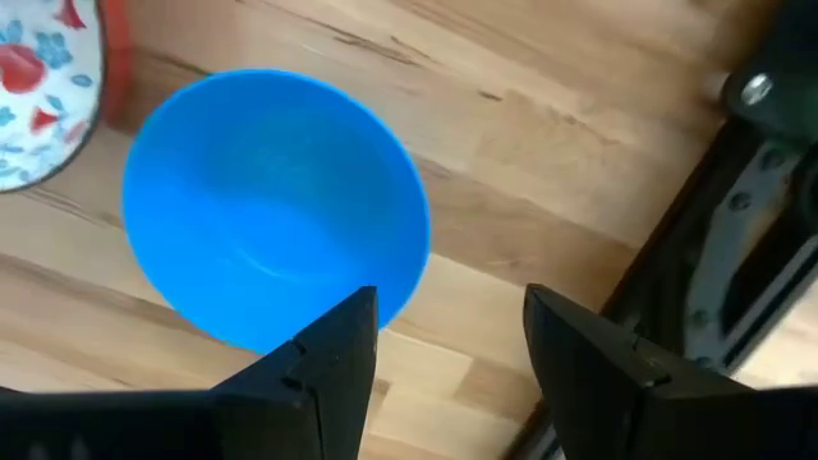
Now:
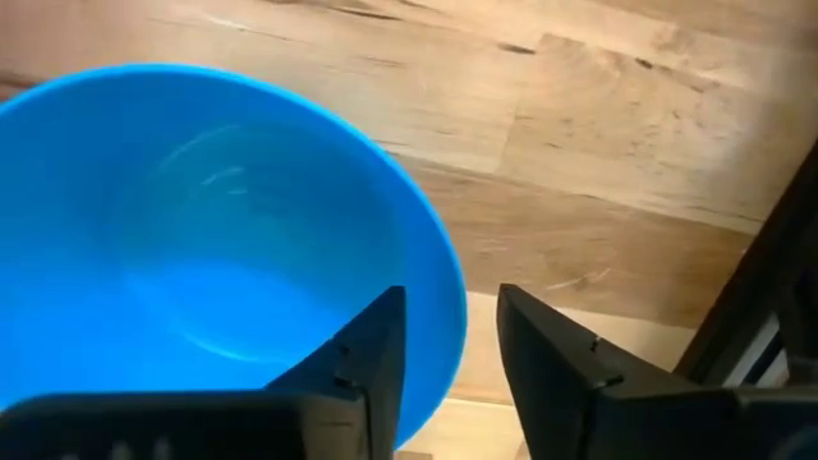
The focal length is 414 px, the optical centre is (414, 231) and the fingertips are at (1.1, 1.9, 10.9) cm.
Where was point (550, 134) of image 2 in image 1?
[504, 154]
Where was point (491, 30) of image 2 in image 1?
[475, 81]
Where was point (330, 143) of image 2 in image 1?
[361, 134]
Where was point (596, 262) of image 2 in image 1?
[526, 250]
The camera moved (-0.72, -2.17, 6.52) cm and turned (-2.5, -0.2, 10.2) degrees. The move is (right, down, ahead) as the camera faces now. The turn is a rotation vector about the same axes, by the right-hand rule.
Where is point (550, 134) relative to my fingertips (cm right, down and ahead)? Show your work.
Match in image 1: (504, 154)
Lens distortion: small
With the camera's turn undone = (504, 154) rotated by (2.5, 0.2, -10.2) degrees = (490, 120)
Parallax in x = 490 - 550 = -60 px
Pixels from centre = 490 - 414 = 76 px
Depth = (focal length * move right - pixels from centre * move ahead) / parallax = (414 * (-0.72) - 76 * 6.52) / (-60) = (-298.08 - 495.52) / (-60) = -793.6 / (-60) = 13.2 cm
Right of the camera = (x - centre x) * depth / focal length = (550 - 414) * 13.2 / 414 = 4.3 cm
Down from the camera = (y - centre y) * depth / focal length = (134 - 231) * 13.2 / 414 = -3.1 cm
Offset = (right, down, depth) - fingertips = (4.3, -3.1, 13.2) - (1.1, 1.9, 10.9) = (3.2, -5.0, 2.3) cm
If I closed now, would that point be between the fingertips? no
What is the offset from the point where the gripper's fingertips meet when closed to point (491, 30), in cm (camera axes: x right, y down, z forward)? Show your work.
Match in image 1: (475, 81)
Lens distortion: small
With the camera's turn undone = (475, 81) rotated by (2.5, 0.2, -10.2) degrees = (448, 51)
Parallax in x = 448 - 491 = -43 px
Pixels from centre = 448 - 414 = 34 px
Depth = (focal length * move right - pixels from centre * move ahead) / parallax = (414 * (-0.72) - 34 * 6.52) / (-43) = (-298.08 - 221.68) / (-43) = -519.76 / (-43) = 12.1 cm
Right of the camera = (x - centre x) * depth / focal length = (491 - 414) * 12.1 / 414 = 2.3 cm
Down from the camera = (y - centre y) * depth / focal length = (30 - 231) * 12.1 / 414 = -5.9 cm
Offset = (right, down, depth) - fingertips = (2.3, -5.9, 12.1) - (1.1, 1.9, 10.9) = (1.2, -7.8, 1.2) cm
If I closed now, would that point be between the fingertips? no
